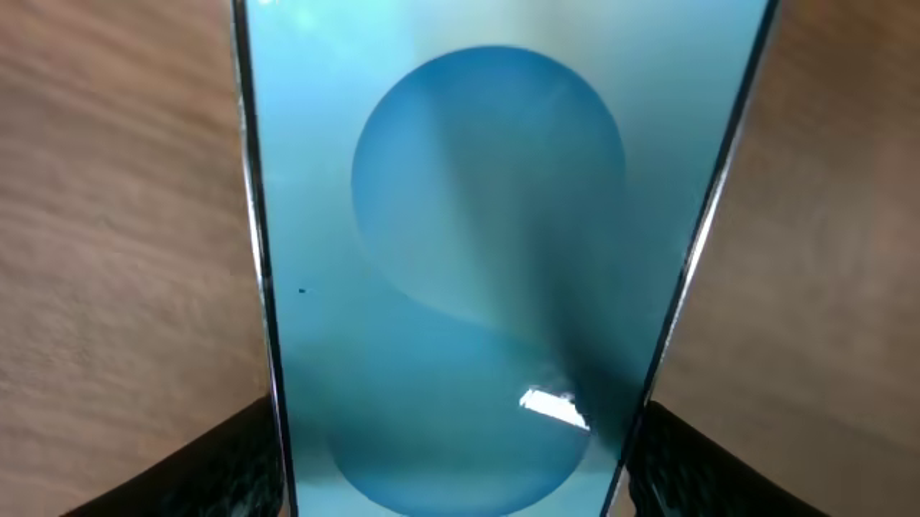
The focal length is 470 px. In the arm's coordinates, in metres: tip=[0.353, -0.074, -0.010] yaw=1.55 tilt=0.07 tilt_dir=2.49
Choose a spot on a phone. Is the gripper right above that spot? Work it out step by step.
Phone: pixel (475, 246)
Where the gripper would land: (455, 424)
Error right in the image ≈ 0.003 m
Error up in the image ≈ 0.041 m
Image right, in the arm's axes = (cos(yaw), sin(yaw)) = (cos(1.55), sin(1.55)) = (0.021, 1.000)
Image up, in the arm's axes = (-sin(yaw), cos(yaw)) = (-1.000, 0.021)
Move = error right × image right + error up × image up = 0.003 × (0.021, 1.000) + 0.041 × (-1.000, 0.021) = (-0.041, 0.004) m
New position = tip + move = (0.353, -0.074) + (-0.041, 0.004) = (0.312, -0.070) m
Length of the move = √((-0.041)² + 0.004²) = 0.041 m
Lined up (within 0.02 m)? 0.041 ≥ 0.02, so no
